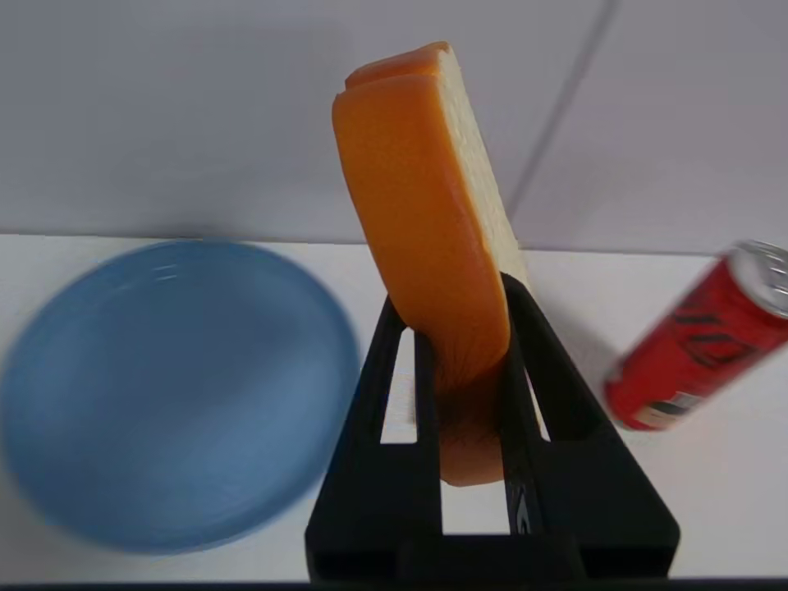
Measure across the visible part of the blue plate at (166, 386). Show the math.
Physical size ≈ 20.2 cm
Opposite edges: (118, 548), (225, 241)
Size in pixels = √((225 − 118)² + (548 − 241)²) = 325 px
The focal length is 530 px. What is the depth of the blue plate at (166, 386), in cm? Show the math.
Distance = focal length × physical size ÷ size in pixels = 530 × 20.2 ÷ 325 = 32.9 cm
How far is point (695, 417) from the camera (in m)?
0.393
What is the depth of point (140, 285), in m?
0.355
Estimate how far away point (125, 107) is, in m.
0.308
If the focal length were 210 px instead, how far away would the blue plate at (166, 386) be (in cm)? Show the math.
Distance = focal length × physical size ÷ size in pixels = 210 × 20.2 ÷ 325 = 13.1 cm
